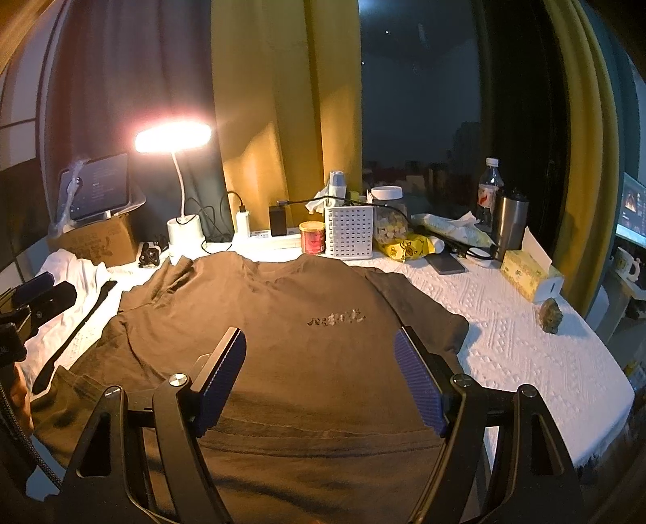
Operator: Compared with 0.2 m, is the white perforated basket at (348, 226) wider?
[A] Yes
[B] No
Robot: B
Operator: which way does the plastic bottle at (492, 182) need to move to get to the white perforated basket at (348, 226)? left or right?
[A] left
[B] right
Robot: A
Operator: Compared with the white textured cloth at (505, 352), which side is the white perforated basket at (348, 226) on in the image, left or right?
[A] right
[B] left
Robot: B
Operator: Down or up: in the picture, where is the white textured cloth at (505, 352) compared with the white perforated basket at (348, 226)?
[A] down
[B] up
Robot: A
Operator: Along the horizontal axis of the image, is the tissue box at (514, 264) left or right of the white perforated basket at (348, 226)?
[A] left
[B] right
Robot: B
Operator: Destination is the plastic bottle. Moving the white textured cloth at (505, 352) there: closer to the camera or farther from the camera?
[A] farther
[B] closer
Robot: A
